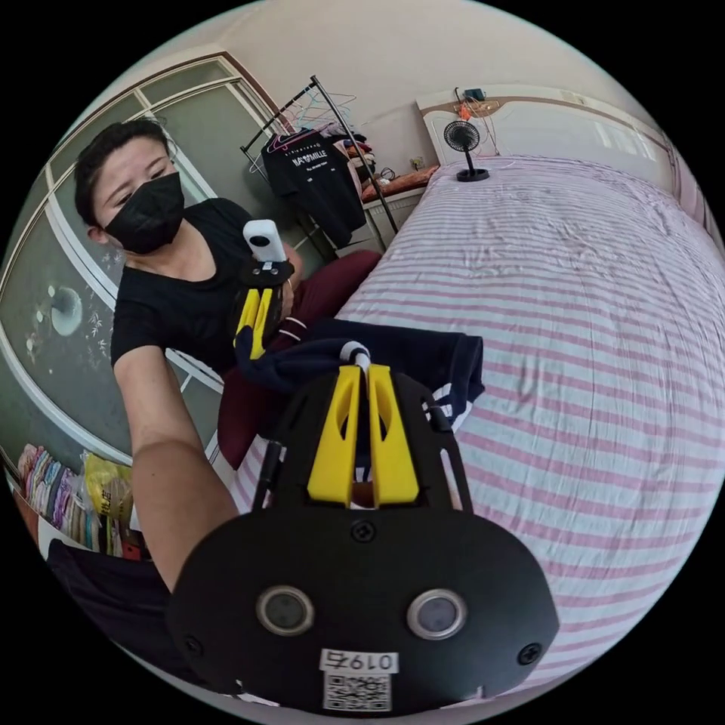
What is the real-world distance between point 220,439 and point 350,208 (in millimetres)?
1569

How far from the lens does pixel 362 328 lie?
397 mm

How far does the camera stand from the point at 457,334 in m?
0.296

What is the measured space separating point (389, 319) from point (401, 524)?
1.341 ft

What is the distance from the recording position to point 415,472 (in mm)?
65

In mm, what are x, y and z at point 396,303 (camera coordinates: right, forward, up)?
(70, 450, 139)

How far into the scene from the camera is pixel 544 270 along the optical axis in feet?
1.062

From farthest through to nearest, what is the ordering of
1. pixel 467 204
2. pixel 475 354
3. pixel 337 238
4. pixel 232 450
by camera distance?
pixel 337 238 → pixel 467 204 → pixel 232 450 → pixel 475 354

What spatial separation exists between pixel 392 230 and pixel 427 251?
1276mm

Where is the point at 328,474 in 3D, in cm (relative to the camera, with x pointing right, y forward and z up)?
(-1.2, 6.3, -3.5)

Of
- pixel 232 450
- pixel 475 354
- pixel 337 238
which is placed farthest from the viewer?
pixel 337 238

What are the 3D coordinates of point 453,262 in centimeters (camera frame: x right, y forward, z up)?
(22.1, 46.2, 26.0)

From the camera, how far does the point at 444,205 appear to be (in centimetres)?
68.4

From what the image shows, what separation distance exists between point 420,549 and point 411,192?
1.711m

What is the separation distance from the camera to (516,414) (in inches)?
8.94

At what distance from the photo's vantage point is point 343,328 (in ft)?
1.370

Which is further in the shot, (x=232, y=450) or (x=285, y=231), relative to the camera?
(x=285, y=231)

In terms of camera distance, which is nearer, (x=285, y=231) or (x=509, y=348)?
(x=509, y=348)

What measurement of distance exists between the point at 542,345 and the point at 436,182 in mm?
1239

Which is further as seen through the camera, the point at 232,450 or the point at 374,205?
the point at 374,205

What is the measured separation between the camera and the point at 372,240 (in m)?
1.693

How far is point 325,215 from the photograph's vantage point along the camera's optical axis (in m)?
1.095
